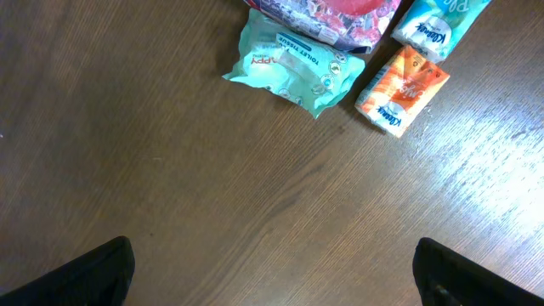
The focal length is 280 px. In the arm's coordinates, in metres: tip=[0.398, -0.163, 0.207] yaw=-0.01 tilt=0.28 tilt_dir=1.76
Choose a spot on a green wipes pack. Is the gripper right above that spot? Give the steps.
Green wipes pack: at (287, 65)
Where the gripper would land: (281, 153)
Error right in the image ~ 0.005 m
Error up in the image ~ 0.089 m
Image right, in the arm's axes = (cos(yaw), sin(yaw)) = (cos(-0.01), sin(-0.01)) = (1.000, -0.010)
Image up, in the arm's axes = (-sin(yaw), cos(yaw)) = (0.010, 1.000)
Move = error right * image right + error up * image up = 0.005 * (1.000, -0.010) + 0.089 * (0.010, 1.000) = (0.006, 0.089) m
Target = tip + move = (0.398, -0.163) + (0.006, 0.089) = (0.404, -0.074) m
Length of the move = sqrt(0.006**2 + 0.089**2) = 0.089 m
Lined up (within 0.02 m)? 0.089 >= 0.02, so no
